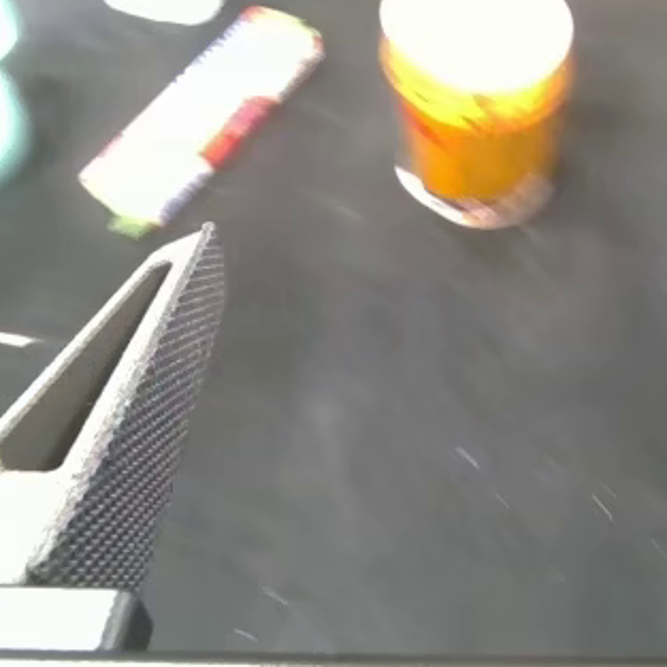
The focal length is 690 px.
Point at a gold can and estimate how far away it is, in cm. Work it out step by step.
Location: (478, 90)
Edges: (393, 88), (567, 88)
Apparent size = 567 − 393 = 174 px
Real size ≈ 6.5 cm
Depth = focal length × real size ÷ apparent size = 690 × 6.5 ÷ 174 = 25.8 cm
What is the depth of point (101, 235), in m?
0.322
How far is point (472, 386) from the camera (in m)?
0.274
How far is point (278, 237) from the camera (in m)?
0.313
